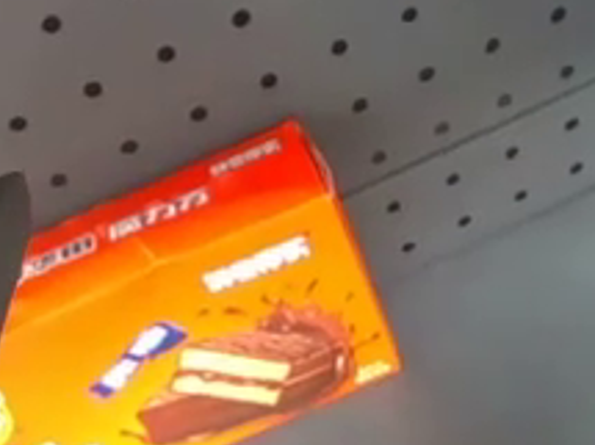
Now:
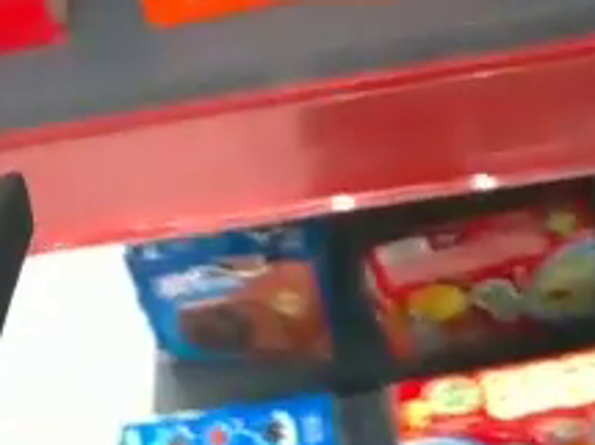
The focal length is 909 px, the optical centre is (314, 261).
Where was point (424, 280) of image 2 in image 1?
out of view
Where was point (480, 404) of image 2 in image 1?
out of view
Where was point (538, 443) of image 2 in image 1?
out of view
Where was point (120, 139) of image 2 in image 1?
out of view
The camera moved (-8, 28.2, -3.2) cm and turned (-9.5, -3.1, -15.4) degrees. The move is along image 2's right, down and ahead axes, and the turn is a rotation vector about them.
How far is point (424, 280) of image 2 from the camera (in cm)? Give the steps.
In image 1: out of view, so can't triangulate
Depth ≈ 59.5 cm
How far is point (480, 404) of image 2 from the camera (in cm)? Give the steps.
In image 1: out of view, so can't triangulate
Depth ≈ 55.4 cm
